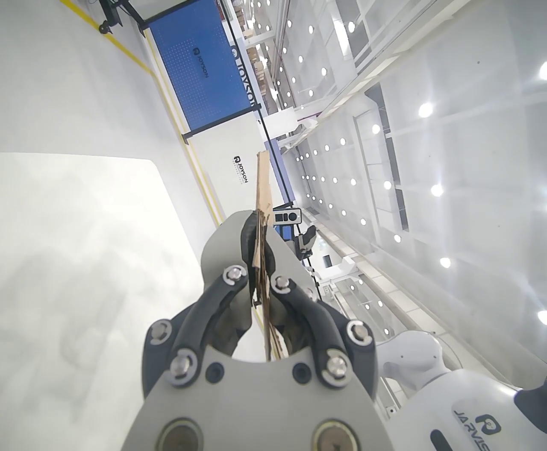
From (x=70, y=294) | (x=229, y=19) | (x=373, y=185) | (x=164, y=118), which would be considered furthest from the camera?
(x=373, y=185)

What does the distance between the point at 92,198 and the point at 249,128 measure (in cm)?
288.4

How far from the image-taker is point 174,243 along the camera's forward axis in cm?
58.8

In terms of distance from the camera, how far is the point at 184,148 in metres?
2.828

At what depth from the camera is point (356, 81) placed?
4.142m

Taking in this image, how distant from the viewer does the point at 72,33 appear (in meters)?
1.217

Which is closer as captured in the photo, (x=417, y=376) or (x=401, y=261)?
(x=417, y=376)

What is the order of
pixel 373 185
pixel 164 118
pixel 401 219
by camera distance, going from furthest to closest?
pixel 373 185
pixel 401 219
pixel 164 118

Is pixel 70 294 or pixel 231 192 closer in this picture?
pixel 70 294

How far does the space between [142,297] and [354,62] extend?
19.681ft

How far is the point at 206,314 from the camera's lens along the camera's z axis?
2.94 inches

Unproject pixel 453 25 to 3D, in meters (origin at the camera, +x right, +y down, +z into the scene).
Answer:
(2.840, -3.020, 2.574)

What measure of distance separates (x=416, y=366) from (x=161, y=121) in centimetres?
291.1

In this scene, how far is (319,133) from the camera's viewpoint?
6.700 metres

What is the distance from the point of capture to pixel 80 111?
1161mm

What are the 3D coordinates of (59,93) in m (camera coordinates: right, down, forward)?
(-1.126, -0.760, 1.030)

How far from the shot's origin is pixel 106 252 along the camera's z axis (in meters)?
0.344

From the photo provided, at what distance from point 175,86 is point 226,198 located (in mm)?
1710

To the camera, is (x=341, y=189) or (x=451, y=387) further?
(x=341, y=189)

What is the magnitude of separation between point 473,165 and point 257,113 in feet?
11.436

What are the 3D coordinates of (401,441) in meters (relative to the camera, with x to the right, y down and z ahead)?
(0.255, 0.385, 0.329)

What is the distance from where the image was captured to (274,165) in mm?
3053

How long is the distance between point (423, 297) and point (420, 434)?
5787 mm
